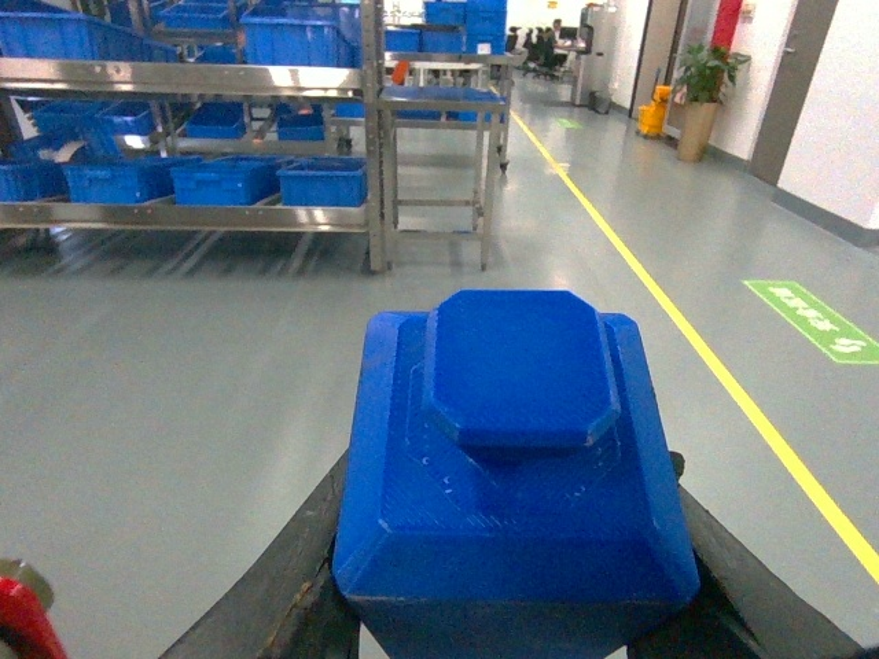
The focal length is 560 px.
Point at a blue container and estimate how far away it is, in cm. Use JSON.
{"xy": [514, 529], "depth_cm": 6.3}
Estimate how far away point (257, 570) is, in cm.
6.8
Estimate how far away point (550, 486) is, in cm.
6.6
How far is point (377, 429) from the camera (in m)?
0.071
